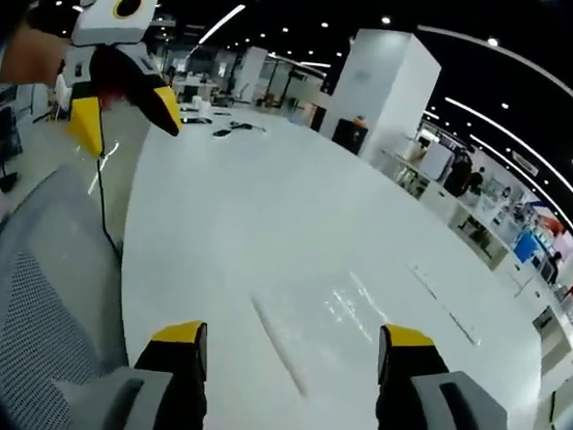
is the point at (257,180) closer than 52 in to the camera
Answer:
yes
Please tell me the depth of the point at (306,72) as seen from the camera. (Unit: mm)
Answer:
It's roughly 5333 mm from the lens.
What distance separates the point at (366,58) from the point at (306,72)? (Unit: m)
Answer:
Estimated: 3.49 m.
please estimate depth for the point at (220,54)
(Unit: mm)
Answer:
About 4660 mm.
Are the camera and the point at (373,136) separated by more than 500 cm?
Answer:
no
